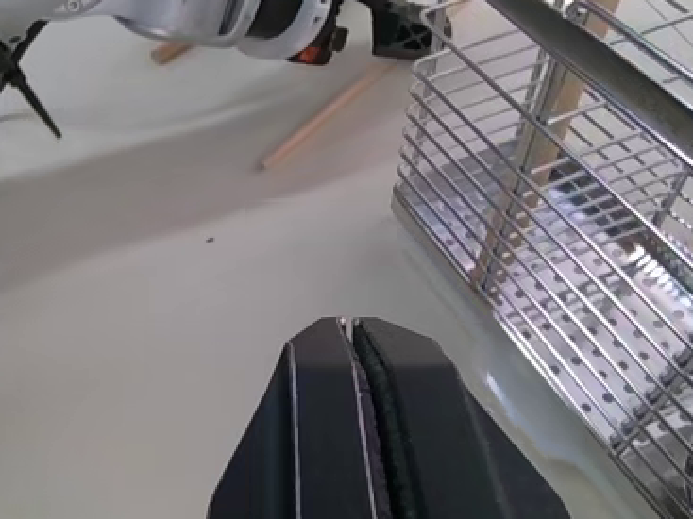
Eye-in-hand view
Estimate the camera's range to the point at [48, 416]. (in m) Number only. 0.277
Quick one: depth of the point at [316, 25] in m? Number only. 0.351
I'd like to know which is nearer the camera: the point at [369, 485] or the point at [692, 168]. point at [369, 485]
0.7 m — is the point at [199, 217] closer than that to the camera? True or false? true
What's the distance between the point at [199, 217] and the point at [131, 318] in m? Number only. 0.064
